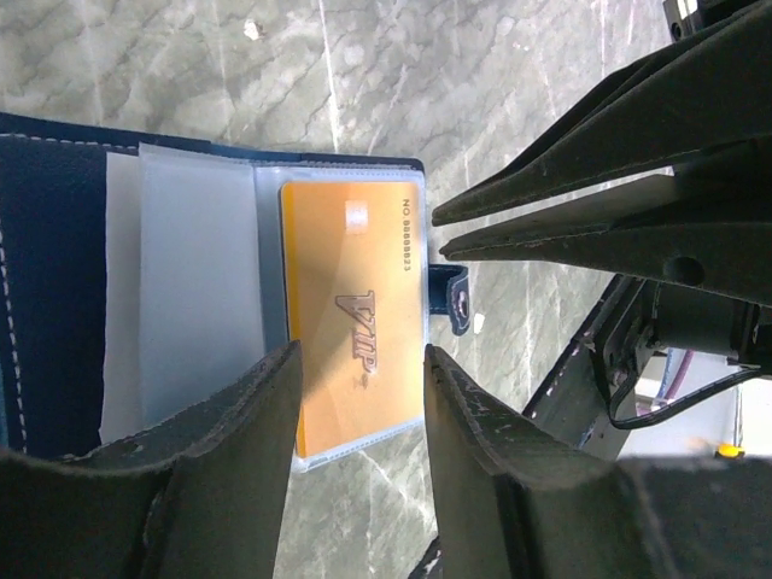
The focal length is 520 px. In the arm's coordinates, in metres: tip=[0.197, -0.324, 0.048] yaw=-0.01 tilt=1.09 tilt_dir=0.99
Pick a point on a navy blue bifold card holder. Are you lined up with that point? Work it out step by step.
Navy blue bifold card holder: at (31, 159)
Where the gripper would land if lowered straight down: (319, 346)
Gap right in the picture ≈ -0.074 m
Gap up in the picture ≈ 0.047 m
Picture right, in the arm's axes = (cos(yaw), sin(yaw)) = (cos(-0.01), sin(-0.01)) = (1.000, -0.010)
Picture up, in the arm's axes = (-sin(yaw), cos(yaw)) = (0.010, 1.000)
Move = gap right * picture right + gap up * picture up = -0.074 * (1.000, -0.010) + 0.047 * (0.010, 1.000) = (-0.074, 0.048) m
Goal = tip + move = (0.197, -0.324) + (-0.074, 0.048) = (0.123, -0.276) m
Distance to move = sqrt((-0.074)^2 + 0.048^2) = 0.088 m
Lined up (within 0.02 m)? 0.088 >= 0.02, so no
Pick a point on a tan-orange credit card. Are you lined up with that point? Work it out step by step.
Tan-orange credit card: at (351, 222)
Where the gripper would land if lowered straight down: (319, 346)
Gap right in the picture ≈ 0.010 m
Gap up in the picture ≈ 0.039 m
Picture right, in the arm's axes = (cos(yaw), sin(yaw)) = (cos(-0.01), sin(-0.01)) = (1.000, -0.010)
Picture up, in the arm's axes = (-sin(yaw), cos(yaw)) = (0.010, 1.000)
Move = gap right * picture right + gap up * picture up = 0.010 * (1.000, -0.010) + 0.039 * (0.010, 1.000) = (0.010, 0.039) m
Goal = tip + move = (0.197, -0.324) + (0.010, 0.039) = (0.207, -0.285) m
Distance to move = sqrt(0.010^2 + 0.039^2) = 0.040 m
Lined up (within 0.02 m)? 0.040 >= 0.02, so no
